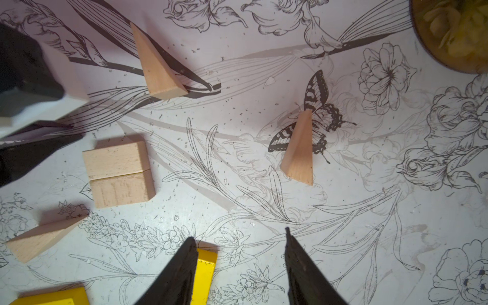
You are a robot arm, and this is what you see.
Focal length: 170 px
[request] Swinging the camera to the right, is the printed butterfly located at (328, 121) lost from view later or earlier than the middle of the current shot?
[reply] Later.
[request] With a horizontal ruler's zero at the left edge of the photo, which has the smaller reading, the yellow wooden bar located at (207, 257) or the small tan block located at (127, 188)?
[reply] The small tan block.
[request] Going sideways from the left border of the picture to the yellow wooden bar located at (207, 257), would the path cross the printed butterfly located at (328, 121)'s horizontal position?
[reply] No.
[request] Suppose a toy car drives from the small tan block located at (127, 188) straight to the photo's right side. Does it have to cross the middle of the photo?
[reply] Yes.
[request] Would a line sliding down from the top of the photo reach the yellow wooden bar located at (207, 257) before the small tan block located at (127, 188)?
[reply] No.
